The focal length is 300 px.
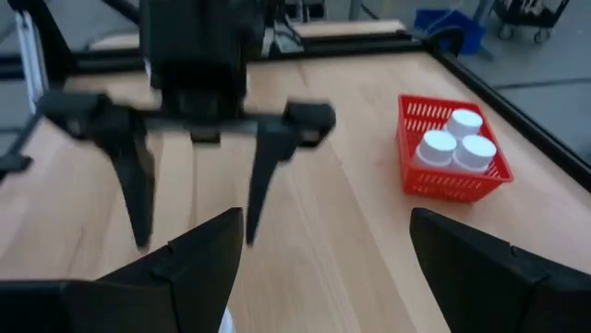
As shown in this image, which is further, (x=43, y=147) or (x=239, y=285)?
(x=43, y=147)

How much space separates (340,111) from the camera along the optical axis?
0.489 meters

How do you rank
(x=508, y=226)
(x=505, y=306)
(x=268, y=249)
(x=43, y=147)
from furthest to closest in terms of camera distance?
(x=43, y=147) > (x=508, y=226) > (x=268, y=249) > (x=505, y=306)

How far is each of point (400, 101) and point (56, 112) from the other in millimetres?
372

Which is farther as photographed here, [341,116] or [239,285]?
[341,116]

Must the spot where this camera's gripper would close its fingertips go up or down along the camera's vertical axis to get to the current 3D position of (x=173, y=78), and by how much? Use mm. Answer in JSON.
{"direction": "up", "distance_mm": 72}

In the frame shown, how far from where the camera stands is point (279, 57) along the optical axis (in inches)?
23.54

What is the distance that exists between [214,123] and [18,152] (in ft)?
1.212

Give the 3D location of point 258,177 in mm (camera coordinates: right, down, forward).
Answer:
(-26, 6, 199)

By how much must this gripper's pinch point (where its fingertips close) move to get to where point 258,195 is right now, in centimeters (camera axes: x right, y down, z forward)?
(-3.6, 0.0, 8.9)

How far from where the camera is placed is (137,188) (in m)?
0.185

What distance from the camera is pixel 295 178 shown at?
382mm

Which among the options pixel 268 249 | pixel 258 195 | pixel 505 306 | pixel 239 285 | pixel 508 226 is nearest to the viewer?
pixel 505 306

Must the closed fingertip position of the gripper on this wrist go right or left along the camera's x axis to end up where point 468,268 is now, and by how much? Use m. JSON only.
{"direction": "right", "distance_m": 0.033}

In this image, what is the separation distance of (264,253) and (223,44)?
0.216 metres

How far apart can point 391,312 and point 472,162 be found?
0.183 meters

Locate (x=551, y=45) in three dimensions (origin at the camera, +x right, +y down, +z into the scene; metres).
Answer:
(2.426, -1.165, 2.801)

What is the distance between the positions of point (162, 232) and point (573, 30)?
435.6cm

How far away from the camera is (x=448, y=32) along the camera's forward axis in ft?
2.088

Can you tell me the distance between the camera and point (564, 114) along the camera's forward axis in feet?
6.580

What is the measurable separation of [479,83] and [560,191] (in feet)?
0.811

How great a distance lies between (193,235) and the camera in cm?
8.0

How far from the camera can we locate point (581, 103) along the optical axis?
6.936ft

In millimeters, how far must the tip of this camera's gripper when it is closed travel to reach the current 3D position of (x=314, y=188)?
263

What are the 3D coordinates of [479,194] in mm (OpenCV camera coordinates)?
(212, 30, 342)

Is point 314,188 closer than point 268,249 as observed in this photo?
No

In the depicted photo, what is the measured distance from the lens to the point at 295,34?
616mm
